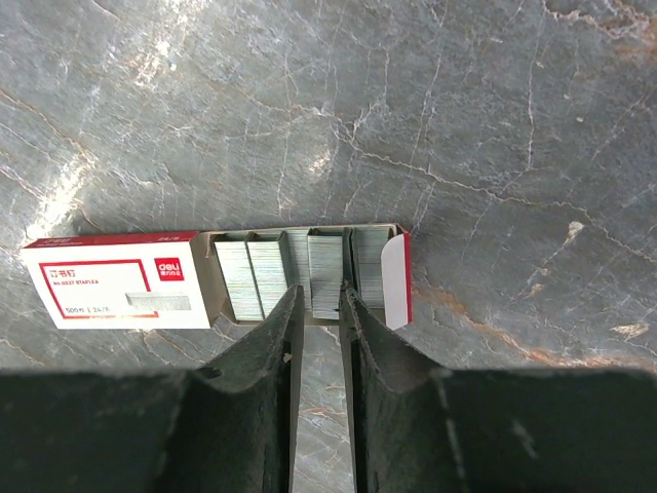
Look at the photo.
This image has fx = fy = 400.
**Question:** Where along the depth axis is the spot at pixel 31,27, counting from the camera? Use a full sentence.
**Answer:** The camera is separated from the spot at pixel 31,27 by 13.0 cm.

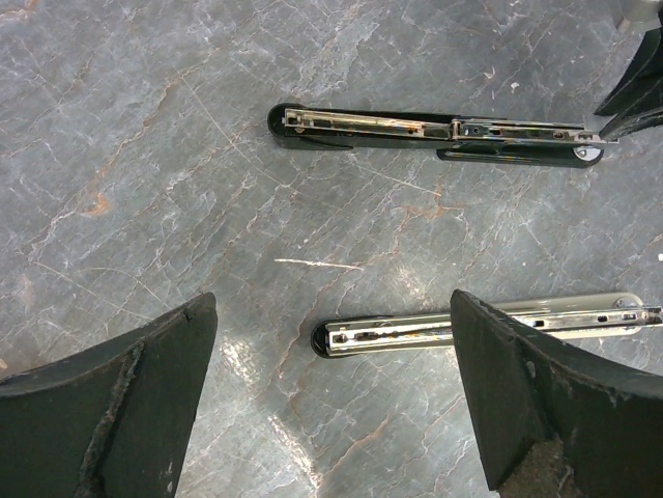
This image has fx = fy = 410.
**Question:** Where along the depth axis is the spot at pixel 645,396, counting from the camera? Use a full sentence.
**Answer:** The camera is separated from the spot at pixel 645,396 by 5.5 cm.

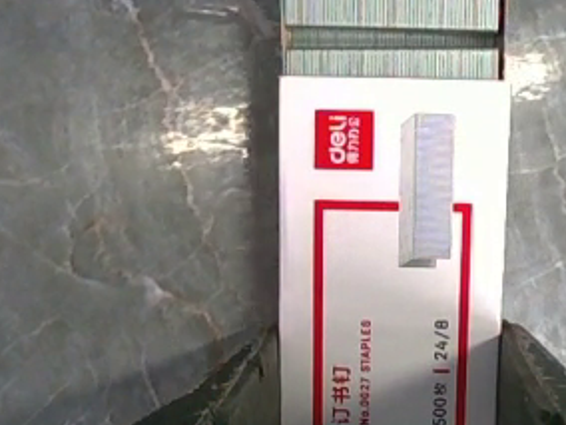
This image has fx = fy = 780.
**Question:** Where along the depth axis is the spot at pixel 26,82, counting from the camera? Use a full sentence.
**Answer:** The camera is separated from the spot at pixel 26,82 by 14.7 cm.

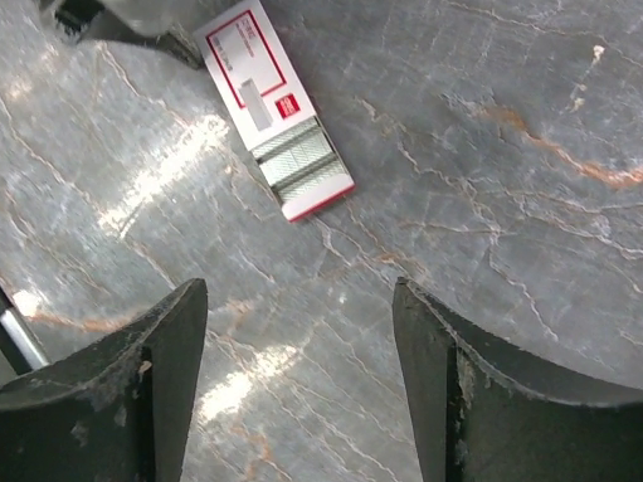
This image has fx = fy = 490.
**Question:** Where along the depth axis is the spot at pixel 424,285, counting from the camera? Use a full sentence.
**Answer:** The camera is separated from the spot at pixel 424,285 by 24.5 cm.

